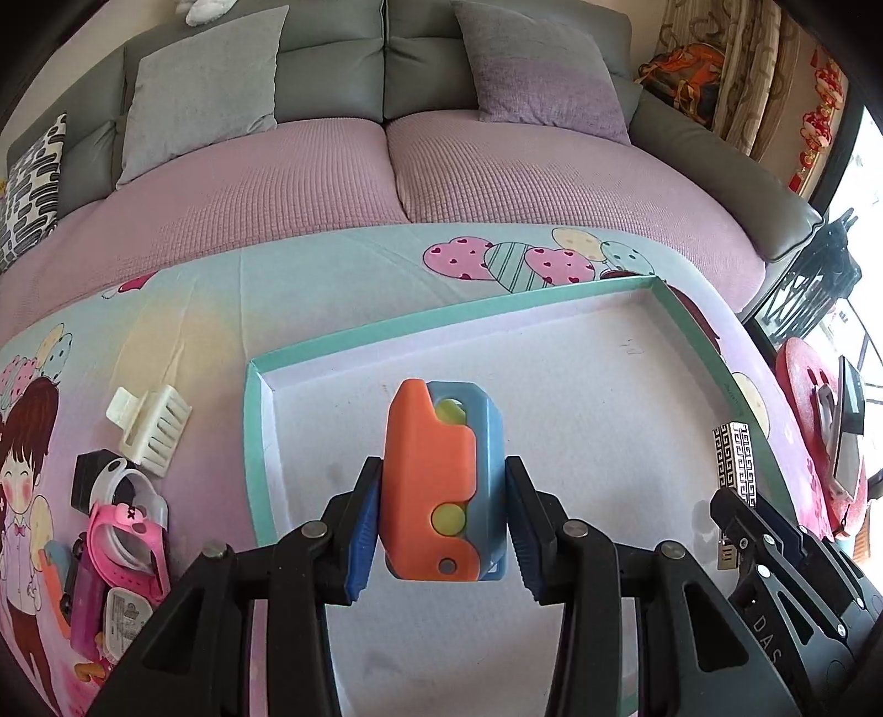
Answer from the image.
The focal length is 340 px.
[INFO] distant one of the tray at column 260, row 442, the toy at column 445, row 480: tray
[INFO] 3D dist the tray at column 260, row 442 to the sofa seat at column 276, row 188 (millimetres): 345
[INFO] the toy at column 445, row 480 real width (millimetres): 39
